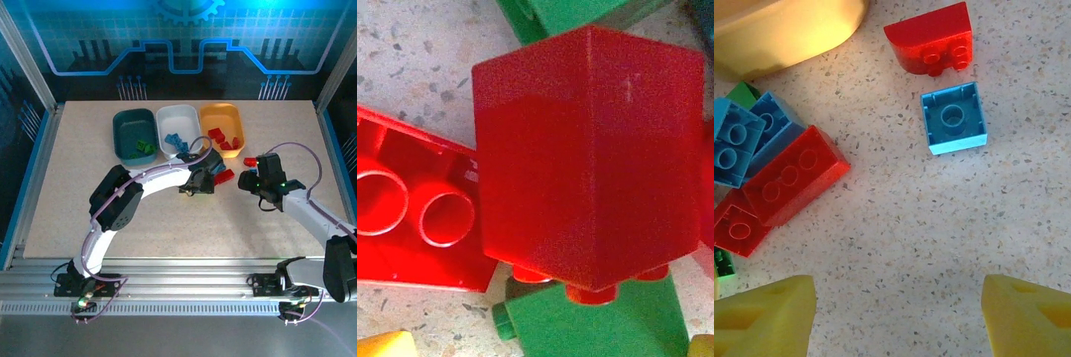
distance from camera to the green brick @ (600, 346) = 9 cm.
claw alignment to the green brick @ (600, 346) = 1 cm to the right / 0 cm up.
